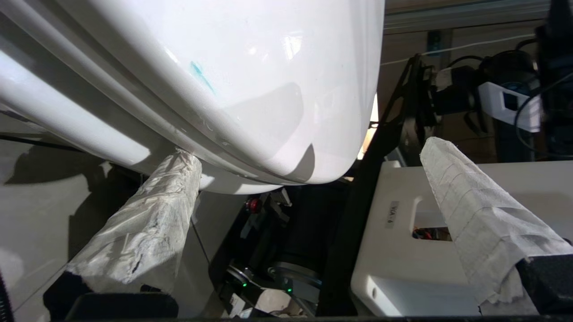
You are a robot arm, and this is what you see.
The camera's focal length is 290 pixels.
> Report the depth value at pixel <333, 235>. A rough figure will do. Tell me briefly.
Close to 430 millimeters.
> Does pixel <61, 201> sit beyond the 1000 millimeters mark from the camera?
No.
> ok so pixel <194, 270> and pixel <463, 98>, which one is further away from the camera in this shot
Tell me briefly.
Pixel <463, 98> lies farther out.
